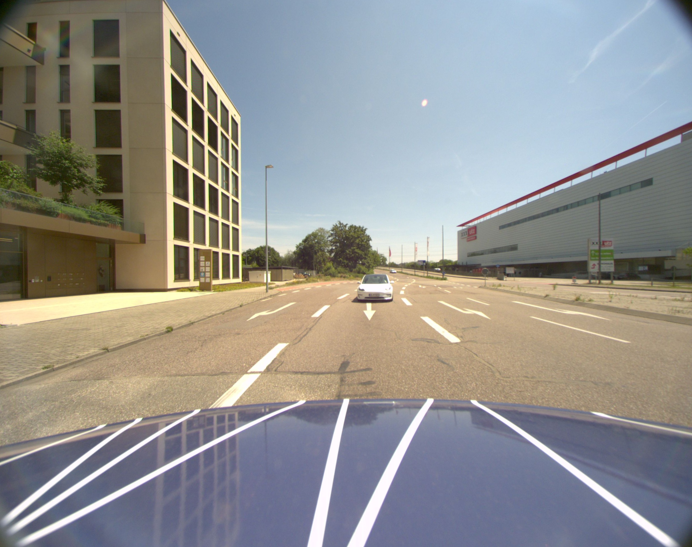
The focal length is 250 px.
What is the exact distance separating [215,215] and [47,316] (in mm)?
19270

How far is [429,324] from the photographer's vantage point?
764 centimetres

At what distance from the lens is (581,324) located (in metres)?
7.37

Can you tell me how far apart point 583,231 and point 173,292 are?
9695cm

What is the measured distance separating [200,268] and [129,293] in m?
5.52

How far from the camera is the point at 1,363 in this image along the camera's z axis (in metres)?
5.04

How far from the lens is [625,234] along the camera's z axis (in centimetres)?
5966

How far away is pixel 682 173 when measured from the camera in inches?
1940

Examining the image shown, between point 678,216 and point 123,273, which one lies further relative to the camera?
point 678,216

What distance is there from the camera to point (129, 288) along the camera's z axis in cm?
1971

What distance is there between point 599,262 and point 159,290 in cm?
4682

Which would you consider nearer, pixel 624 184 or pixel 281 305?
pixel 281 305

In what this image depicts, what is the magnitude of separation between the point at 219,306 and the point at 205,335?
617cm

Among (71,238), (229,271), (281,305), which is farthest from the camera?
(229,271)

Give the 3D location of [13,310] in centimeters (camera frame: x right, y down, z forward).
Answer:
(-1479, 165, 1106)

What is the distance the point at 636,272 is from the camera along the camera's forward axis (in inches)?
2104

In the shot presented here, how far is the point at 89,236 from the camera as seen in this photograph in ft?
50.6

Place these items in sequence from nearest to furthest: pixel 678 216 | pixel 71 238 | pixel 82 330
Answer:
pixel 82 330, pixel 71 238, pixel 678 216

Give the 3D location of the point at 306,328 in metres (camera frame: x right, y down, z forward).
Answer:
(-1.22, 1.68, 7.60)

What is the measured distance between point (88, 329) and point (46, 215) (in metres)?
12.0

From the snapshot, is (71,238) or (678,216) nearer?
(71,238)

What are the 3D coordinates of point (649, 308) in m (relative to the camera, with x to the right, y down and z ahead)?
(11.36, 1.30, 9.25)

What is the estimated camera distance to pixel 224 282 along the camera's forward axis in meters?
28.9
